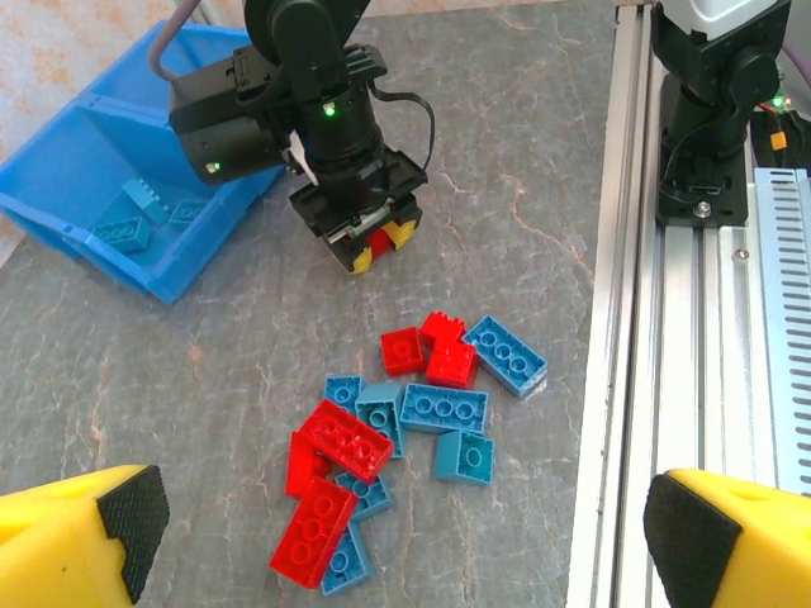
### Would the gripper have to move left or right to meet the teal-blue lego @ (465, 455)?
Pretty sure it's right.

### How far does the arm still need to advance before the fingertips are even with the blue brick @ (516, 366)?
26.5 cm.

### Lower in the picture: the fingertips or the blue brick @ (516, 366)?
In the picture, the fingertips appear lower than the blue brick @ (516, 366).

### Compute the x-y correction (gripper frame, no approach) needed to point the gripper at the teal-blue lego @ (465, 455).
Move the gripper 4.3 cm right and 18.0 cm down.

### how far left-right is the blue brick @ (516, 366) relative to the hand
8.7 cm right, roughly.

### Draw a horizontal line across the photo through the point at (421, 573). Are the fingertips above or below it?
In the photo, the fingertips are above the point at (421, 573).

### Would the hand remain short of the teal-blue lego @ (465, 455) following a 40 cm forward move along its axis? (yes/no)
No

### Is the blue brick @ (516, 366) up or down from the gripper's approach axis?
For pointing at the blue brick @ (516, 366), the required vertical shift in the end effector's frame is down.

